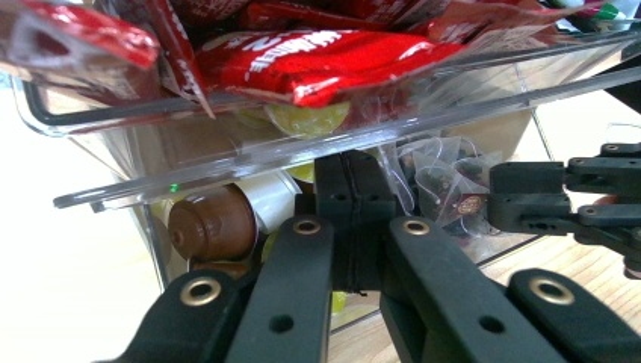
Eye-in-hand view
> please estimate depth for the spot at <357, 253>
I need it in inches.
3.5 inches from the camera.
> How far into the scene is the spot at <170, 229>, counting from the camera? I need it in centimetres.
Depth: 17.7 centimetres.
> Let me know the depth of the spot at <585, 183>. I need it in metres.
I'd estimate 0.197 metres.
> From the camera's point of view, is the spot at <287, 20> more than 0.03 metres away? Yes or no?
yes
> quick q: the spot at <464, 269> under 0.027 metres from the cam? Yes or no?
no
